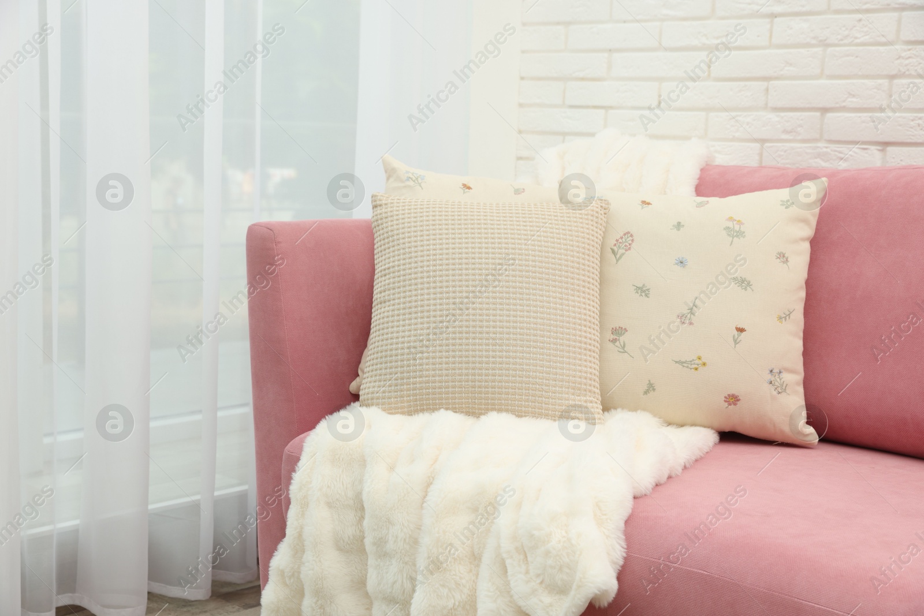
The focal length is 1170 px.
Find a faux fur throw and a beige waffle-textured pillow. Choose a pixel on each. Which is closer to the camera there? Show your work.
Faux fur throw: at (626, 163), depth ≈ 240.7 cm
Beige waffle-textured pillow: at (485, 309), depth ≈ 200.6 cm
Comparison: 200.6 < 240.7
Closer: beige waffle-textured pillow
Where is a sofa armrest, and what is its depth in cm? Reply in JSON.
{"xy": [302, 341], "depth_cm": 207.0}
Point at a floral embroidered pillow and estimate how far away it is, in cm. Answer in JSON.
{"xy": [709, 309], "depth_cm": 204.2}
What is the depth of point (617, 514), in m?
1.700
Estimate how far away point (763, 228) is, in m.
2.056
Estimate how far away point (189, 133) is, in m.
2.391
